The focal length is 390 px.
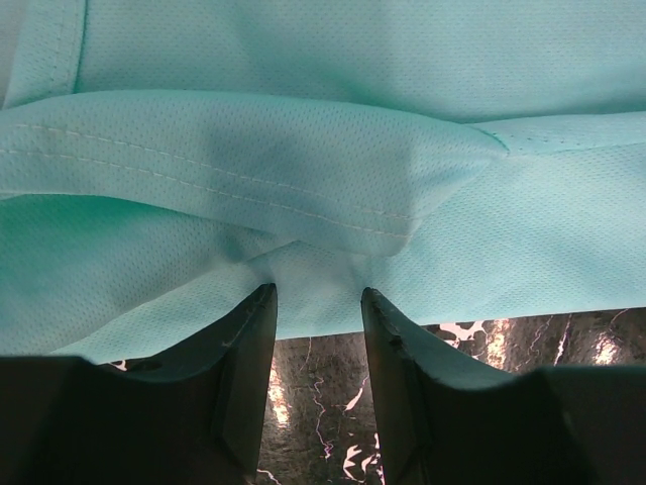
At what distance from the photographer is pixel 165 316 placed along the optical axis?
15.0cm

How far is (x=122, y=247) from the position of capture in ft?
0.361

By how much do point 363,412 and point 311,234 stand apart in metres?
0.124

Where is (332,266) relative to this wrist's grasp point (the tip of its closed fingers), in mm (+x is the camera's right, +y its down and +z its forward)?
(5, -12, -1)

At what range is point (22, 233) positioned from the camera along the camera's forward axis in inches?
4.34

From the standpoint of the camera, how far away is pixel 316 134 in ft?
0.347

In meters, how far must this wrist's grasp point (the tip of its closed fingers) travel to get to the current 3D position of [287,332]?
0.024

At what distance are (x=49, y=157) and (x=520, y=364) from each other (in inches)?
8.01

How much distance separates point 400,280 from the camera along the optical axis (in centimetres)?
15.0

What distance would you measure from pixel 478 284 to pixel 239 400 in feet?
0.334

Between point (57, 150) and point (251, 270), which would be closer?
point (57, 150)

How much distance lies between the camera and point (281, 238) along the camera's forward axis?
13.3cm

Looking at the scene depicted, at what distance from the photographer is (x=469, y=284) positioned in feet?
0.488

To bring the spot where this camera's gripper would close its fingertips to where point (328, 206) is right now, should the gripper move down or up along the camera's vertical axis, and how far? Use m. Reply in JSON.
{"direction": "up", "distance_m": 0.031}

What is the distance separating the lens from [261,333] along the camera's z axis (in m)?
0.110

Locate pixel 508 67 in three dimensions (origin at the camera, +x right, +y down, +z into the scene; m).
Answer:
(0.056, -0.054, 0.118)

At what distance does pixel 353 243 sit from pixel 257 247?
0.109ft

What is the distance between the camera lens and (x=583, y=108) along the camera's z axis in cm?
12.5

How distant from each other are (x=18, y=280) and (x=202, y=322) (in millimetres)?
62

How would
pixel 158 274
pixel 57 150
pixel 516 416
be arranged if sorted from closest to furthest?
pixel 516 416 < pixel 57 150 < pixel 158 274

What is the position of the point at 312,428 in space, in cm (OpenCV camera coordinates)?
(-0.6, 9.8, 20.9)

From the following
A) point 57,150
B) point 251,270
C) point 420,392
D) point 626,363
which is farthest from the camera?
point 626,363

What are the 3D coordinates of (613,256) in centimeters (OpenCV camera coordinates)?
(11.3, 0.4, 15.3)

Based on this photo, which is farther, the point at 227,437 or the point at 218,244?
the point at 218,244

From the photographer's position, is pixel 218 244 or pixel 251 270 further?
pixel 251 270

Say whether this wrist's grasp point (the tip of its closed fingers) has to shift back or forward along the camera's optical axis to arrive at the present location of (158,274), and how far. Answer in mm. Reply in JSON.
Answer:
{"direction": "back", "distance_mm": 34}

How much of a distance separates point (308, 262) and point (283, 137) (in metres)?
0.054
